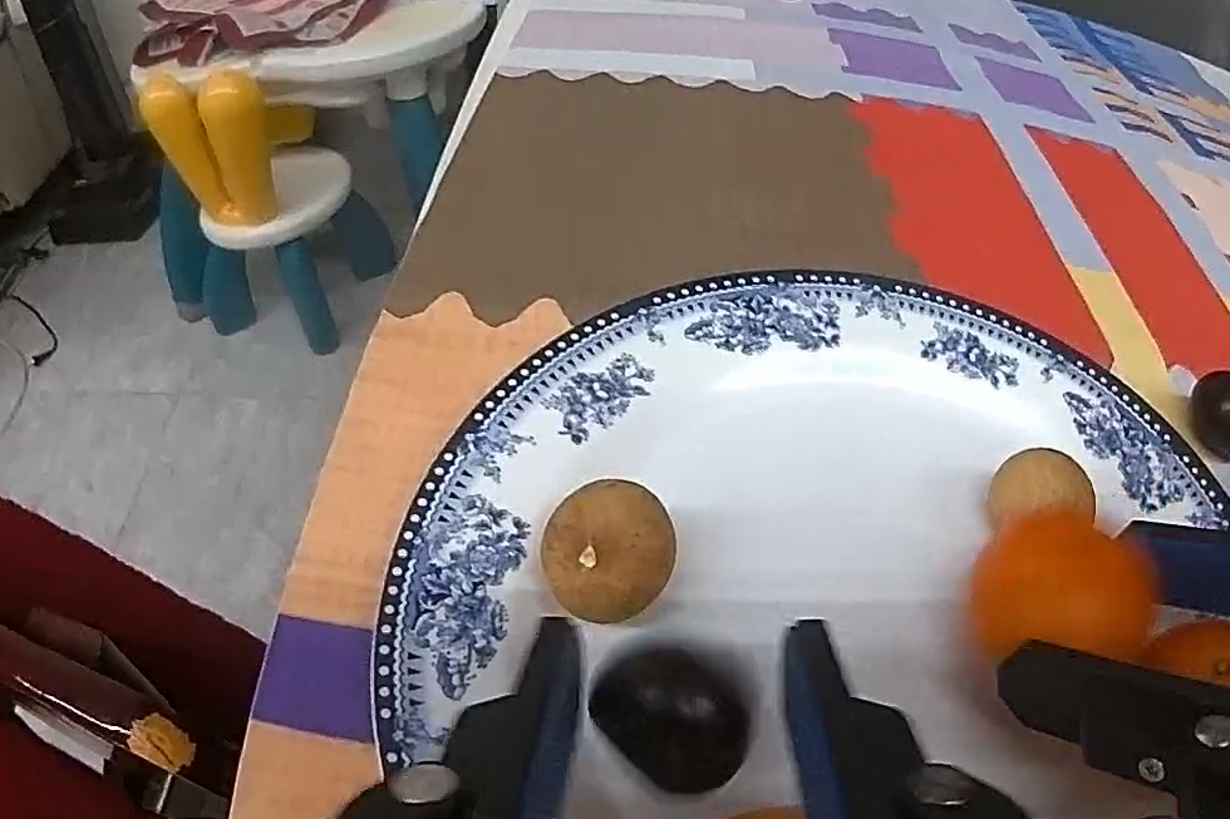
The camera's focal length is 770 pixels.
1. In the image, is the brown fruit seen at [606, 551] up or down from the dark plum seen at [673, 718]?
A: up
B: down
A
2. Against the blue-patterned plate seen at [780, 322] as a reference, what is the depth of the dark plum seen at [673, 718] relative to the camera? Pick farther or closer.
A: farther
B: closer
B
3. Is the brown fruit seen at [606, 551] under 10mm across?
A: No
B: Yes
A
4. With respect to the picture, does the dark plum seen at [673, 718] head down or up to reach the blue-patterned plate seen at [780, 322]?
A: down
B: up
B
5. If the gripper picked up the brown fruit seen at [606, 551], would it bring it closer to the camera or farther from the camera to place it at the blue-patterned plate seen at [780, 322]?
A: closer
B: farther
B
